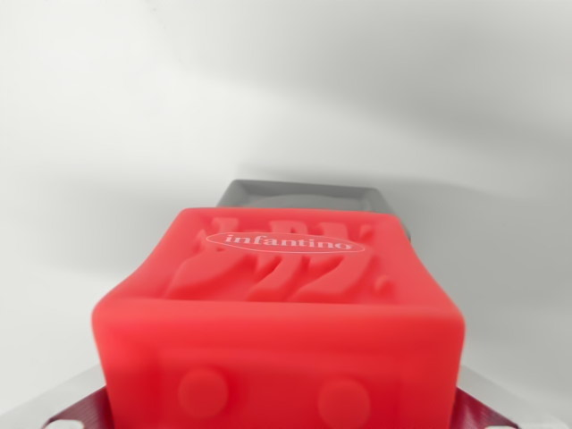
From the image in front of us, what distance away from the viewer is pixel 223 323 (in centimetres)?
6.8

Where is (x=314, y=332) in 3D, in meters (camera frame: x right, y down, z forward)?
(0.003, 0.018, 0.068)

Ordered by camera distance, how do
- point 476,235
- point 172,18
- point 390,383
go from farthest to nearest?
point 476,235
point 172,18
point 390,383

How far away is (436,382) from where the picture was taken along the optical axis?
0.073 meters

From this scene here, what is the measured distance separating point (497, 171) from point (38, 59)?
16.5 cm

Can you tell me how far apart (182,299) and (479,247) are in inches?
5.24

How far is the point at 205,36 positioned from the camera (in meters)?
0.152

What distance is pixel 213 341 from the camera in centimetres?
6.9

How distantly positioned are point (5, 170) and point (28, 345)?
0.073m

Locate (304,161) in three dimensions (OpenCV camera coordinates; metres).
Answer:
(0.004, -0.020, 0.164)

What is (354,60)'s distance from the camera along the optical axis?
154mm

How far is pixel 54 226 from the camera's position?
0.172 metres

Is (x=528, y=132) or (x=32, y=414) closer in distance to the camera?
(x=32, y=414)

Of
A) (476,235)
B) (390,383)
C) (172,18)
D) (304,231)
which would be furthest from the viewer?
(476,235)

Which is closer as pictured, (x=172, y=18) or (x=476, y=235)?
(x=172, y=18)

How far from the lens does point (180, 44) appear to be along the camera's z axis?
0.503 ft

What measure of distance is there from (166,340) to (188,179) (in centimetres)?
10.5

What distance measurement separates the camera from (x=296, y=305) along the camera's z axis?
7.1 cm

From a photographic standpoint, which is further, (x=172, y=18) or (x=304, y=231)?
(x=172, y=18)

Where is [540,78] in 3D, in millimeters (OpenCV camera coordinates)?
(84, -47, 155)

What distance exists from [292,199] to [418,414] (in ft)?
0.303

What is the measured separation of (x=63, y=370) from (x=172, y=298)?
5.85 inches

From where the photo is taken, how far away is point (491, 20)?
0.150m
